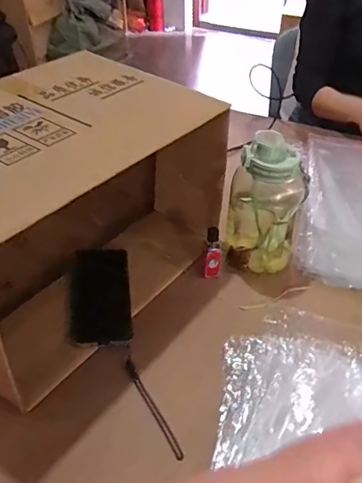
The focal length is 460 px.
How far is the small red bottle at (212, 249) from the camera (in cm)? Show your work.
Edge pixels: (216, 226), (211, 278)
Actual span ≈ 7.7 cm
Span in pixels = √((216 − 211)² + (278 − 226)²) = 52 px
Depth = focal length × actual span / span in pixels = 460 × 7.7 / 52 = 68.1 cm
